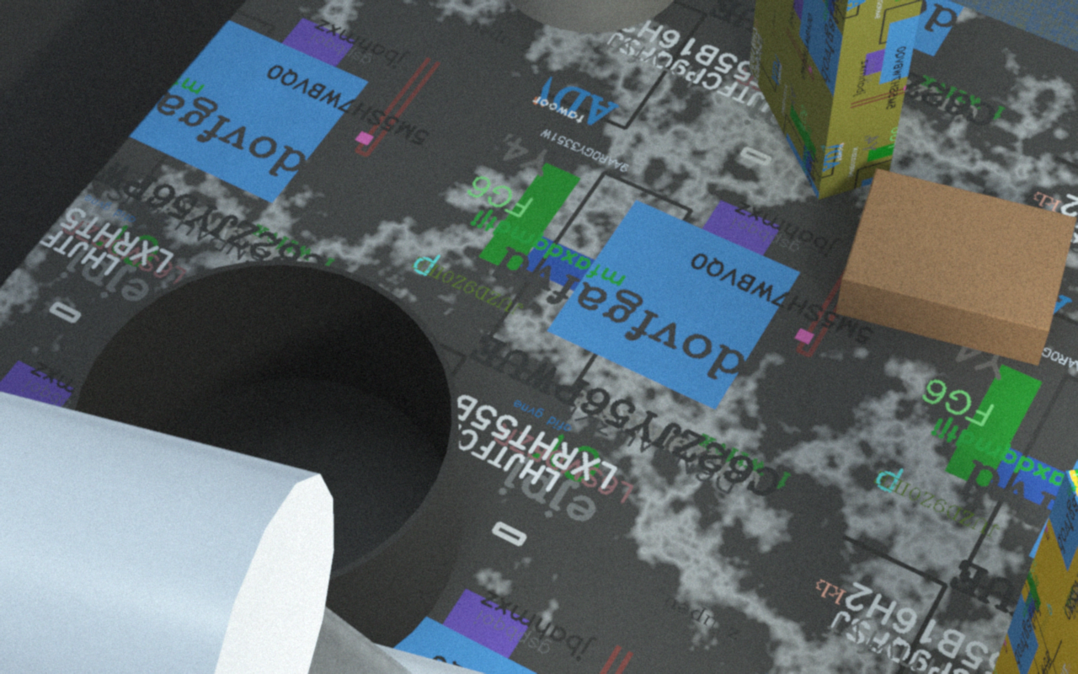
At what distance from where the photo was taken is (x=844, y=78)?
1.070 meters

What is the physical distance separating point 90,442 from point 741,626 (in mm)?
621

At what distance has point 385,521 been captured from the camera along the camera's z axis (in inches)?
41.03

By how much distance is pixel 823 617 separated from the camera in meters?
1.016

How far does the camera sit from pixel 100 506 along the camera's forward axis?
0.415 m

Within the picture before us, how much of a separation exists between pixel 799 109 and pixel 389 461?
27.8 cm

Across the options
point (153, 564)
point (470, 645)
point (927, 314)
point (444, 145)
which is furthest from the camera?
point (444, 145)

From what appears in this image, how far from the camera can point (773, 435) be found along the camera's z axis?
107.0cm

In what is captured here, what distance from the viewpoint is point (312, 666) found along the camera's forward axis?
52.6 centimetres

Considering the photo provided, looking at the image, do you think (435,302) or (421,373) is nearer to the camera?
(421,373)

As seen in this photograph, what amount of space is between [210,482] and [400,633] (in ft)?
1.941

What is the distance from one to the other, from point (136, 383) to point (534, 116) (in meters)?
0.275

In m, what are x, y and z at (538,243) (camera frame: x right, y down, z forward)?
(0.000, -0.048, 1.135)

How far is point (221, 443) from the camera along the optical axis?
3.499ft

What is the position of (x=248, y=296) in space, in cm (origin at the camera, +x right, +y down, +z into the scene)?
(-13.4, -1.8, 103.0)

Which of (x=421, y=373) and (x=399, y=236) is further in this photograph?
(x=399, y=236)

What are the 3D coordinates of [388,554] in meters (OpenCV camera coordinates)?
(-0.063, 0.091, 0.937)

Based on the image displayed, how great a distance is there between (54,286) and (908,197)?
429 millimetres

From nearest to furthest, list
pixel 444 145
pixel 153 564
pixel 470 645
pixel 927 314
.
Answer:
pixel 153 564, pixel 470 645, pixel 927 314, pixel 444 145

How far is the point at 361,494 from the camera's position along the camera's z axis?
3.445ft

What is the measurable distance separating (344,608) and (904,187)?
1.192 feet

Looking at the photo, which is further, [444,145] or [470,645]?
[444,145]

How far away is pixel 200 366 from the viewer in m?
1.058
